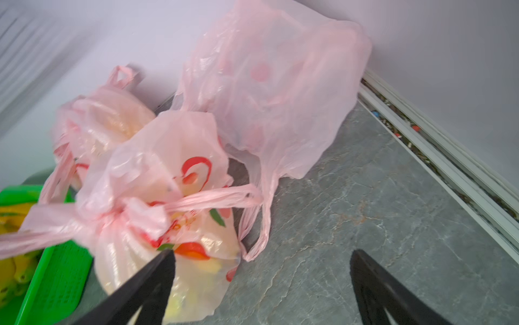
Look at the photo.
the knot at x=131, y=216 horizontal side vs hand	Left
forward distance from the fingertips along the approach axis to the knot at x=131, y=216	7.2 cm
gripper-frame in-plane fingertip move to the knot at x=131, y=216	12.8 cm to the left / 4.0 cm down
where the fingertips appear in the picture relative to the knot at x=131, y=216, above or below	Below
